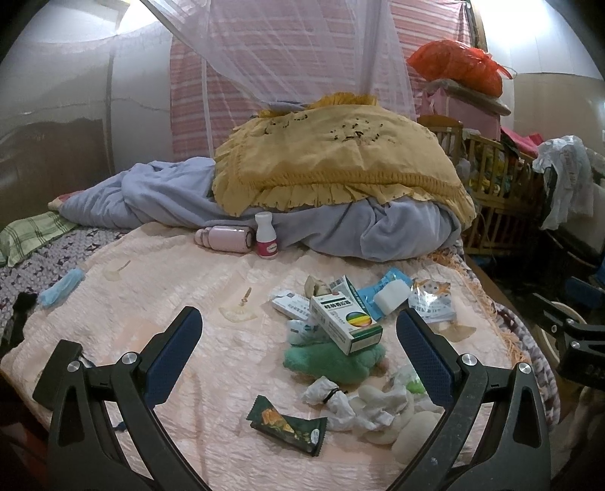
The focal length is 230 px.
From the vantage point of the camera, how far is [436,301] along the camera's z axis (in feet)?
1.175

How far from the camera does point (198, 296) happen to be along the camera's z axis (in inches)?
15.47

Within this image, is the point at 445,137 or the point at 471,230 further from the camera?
the point at 471,230

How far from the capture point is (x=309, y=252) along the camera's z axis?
0.549 metres

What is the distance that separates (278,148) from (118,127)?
1.847m

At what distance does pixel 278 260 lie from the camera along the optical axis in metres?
0.546

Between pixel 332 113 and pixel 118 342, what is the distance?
721 millimetres

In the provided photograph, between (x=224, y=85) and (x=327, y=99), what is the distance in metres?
1.033

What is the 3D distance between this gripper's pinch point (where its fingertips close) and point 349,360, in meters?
0.173

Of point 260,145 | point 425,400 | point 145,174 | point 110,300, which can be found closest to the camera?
point 425,400

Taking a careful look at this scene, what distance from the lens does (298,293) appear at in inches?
17.25

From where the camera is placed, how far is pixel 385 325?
0.361m

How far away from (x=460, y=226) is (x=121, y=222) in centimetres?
109.5

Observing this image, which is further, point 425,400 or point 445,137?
point 445,137

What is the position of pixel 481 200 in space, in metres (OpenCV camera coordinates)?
(0.923, -0.231, 0.894)

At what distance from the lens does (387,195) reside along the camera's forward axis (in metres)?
0.476

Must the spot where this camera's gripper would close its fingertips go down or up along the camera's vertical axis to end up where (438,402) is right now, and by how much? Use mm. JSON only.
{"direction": "down", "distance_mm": 24}

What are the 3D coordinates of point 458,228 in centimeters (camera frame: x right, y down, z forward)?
(38.0, -4.3, 46.1)

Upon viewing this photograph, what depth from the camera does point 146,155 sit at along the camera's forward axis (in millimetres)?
1474

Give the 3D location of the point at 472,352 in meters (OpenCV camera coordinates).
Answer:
(0.269, 0.164, 0.259)

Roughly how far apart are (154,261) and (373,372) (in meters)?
0.557

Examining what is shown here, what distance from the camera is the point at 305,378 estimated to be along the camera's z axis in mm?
280

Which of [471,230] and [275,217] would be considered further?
[471,230]

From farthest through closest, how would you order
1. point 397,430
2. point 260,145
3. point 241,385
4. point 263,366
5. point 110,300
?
point 260,145
point 110,300
point 263,366
point 241,385
point 397,430

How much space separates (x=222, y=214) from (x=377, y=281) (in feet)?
1.382

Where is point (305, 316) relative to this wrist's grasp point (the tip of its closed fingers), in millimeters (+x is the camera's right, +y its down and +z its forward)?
(10, 80, 240)

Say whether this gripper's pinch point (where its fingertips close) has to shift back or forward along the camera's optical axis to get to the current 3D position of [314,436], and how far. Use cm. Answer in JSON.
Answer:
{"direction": "forward", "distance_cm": 6.0}
